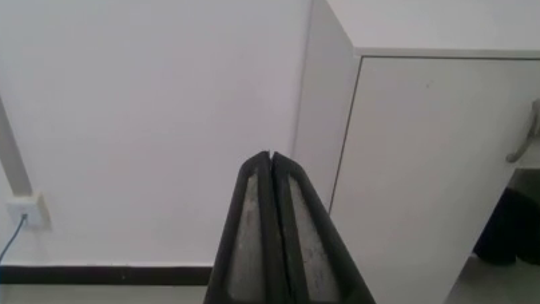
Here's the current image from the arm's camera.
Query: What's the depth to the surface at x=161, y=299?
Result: I'd estimate 1109 millimetres.
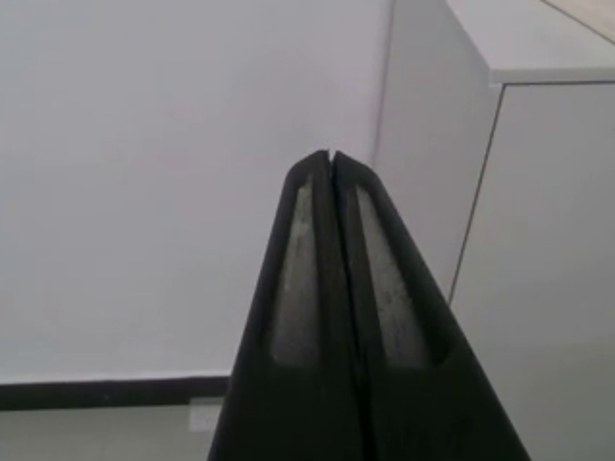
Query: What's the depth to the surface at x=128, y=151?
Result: I'd estimate 743 millimetres.
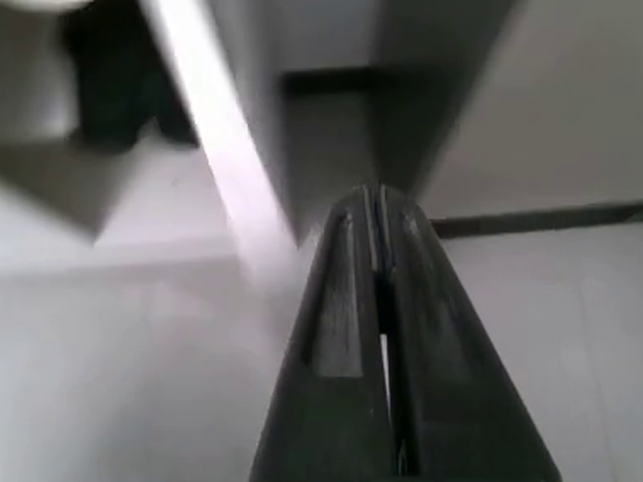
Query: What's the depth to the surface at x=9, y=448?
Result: I'd estimate 926 millimetres.
